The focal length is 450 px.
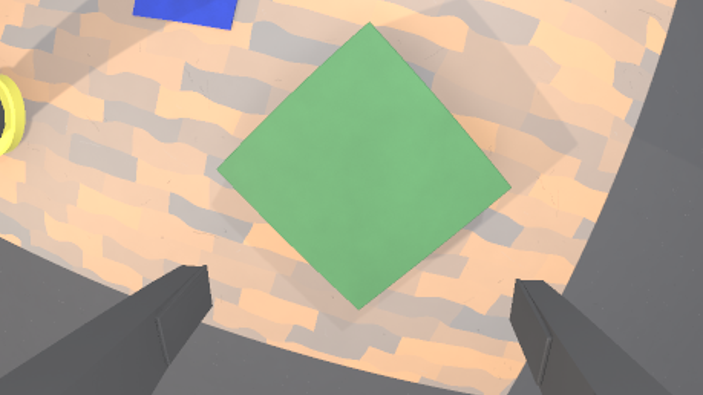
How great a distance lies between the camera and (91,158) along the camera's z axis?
414 mm

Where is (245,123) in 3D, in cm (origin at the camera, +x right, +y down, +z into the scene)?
(-9.4, -6.5, 39.2)

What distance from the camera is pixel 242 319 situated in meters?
0.453

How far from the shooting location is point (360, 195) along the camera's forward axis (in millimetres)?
332

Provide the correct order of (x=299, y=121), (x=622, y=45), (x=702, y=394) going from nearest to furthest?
(x=299, y=121) → (x=622, y=45) → (x=702, y=394)

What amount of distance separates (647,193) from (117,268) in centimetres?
134.2

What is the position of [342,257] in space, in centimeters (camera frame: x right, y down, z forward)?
(-0.7, 4.6, 34.8)

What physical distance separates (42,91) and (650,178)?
142.2cm

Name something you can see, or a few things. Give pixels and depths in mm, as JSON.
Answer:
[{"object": "box", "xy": [363, 169], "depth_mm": 326}]

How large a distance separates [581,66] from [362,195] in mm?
225

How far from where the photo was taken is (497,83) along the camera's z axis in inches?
14.35

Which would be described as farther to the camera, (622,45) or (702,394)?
(702,394)

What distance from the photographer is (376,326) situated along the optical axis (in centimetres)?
44.3

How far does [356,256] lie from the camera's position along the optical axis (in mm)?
347

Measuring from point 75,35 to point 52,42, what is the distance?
3.3cm

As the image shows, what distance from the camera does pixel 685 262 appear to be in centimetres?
121.1

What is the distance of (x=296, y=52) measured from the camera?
14.59 inches
